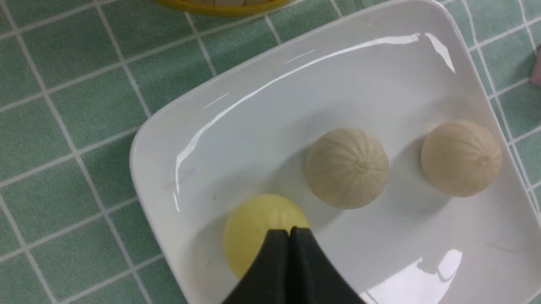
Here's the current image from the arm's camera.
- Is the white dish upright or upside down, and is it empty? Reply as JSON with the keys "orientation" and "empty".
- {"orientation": "upright", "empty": false}
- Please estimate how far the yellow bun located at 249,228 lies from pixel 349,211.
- Roughly 8.3 cm.
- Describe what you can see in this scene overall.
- A white, shiny dish with rounded corners sits on a green surface with a pale grid of lines. In it are three rounded, bun-like items, one yellow and two beige. A black gripper reaches in from the bottom edge, and part of a yellow object shows at the top.
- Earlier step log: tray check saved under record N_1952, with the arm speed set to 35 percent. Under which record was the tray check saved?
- Record N_1952
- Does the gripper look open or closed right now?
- The gripper looks closed or nearly closed.
